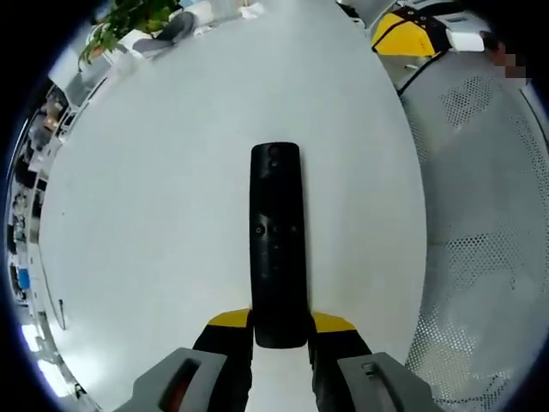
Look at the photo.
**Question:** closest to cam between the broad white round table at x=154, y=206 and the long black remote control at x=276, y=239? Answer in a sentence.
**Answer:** Comparing how far the broad white round table at x=154, y=206 and the long black remote control at x=276, y=239 are from the camera, the nearer is the long black remote control.

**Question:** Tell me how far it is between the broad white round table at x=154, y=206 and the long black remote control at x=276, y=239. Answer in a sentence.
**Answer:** The distance from the broad white round table at x=154, y=206 to the long black remote control at x=276, y=239 is 123 mm.

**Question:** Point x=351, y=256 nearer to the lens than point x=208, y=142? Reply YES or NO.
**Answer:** YES

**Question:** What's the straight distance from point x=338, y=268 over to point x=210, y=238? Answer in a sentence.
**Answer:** Taking depth into account, point x=338, y=268 and point x=210, y=238 are 99 mm apart.

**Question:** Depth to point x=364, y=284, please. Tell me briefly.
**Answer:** Point x=364, y=284 sits 122 mm from the camera.

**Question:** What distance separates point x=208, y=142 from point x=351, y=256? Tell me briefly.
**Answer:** The distance of point x=208, y=142 from point x=351, y=256 is about 158 mm.

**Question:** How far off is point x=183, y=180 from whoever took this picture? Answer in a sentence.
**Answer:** The estimated depth of point x=183, y=180 from the camera is 142 mm.

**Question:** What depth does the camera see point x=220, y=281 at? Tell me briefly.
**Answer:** Along the camera's viewing axis, point x=220, y=281 is 127 mm out.

